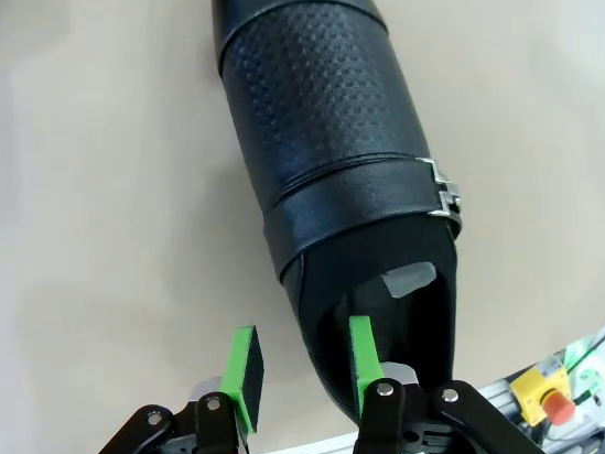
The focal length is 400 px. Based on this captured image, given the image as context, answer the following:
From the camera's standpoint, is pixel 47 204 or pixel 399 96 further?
pixel 47 204

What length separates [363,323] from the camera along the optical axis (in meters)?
0.14

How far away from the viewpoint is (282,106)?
0.15 metres

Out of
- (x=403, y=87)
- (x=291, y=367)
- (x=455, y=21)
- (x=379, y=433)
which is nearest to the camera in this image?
(x=379, y=433)

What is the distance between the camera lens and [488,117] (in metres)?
0.22

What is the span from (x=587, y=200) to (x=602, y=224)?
0.106ft

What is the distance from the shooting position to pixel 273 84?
0.15m

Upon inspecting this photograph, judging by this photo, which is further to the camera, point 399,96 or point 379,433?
point 399,96

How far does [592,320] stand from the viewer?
293 millimetres

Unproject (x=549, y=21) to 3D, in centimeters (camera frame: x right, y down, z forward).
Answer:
(16.6, -13.9, 20.7)

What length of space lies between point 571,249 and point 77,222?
0.35m

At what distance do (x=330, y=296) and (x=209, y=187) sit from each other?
10.4cm

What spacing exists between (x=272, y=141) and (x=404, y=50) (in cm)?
10.8

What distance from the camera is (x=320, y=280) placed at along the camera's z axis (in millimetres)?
145

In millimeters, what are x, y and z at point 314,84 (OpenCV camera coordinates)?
(5, -55, 147)

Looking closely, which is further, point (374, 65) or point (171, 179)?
point (171, 179)

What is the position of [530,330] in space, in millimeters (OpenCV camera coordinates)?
(185, 83, 281)

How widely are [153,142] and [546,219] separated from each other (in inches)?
10.33

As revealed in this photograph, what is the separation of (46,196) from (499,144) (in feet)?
0.91

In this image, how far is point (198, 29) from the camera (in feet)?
0.61

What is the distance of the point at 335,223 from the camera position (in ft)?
0.47

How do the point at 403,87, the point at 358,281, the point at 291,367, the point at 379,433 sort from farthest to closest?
the point at 291,367, the point at 403,87, the point at 358,281, the point at 379,433

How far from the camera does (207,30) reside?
188mm
